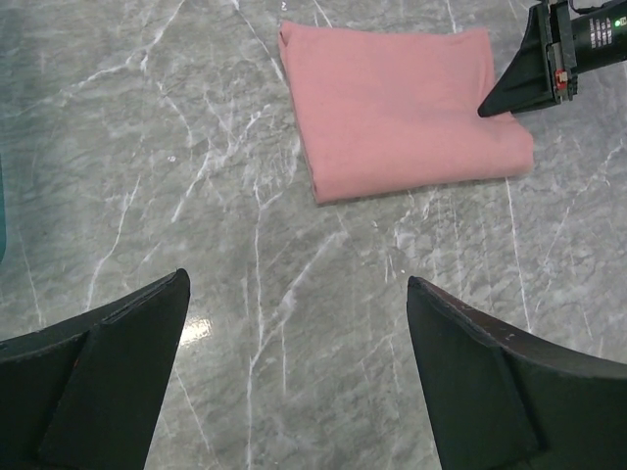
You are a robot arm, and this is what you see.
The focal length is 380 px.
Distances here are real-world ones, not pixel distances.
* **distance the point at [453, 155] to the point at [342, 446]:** 31.2 cm
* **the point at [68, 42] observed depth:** 39.5 cm
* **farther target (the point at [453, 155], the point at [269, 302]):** the point at [453, 155]
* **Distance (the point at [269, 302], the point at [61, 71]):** 31.3 cm
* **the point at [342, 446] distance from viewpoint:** 32.4 cm
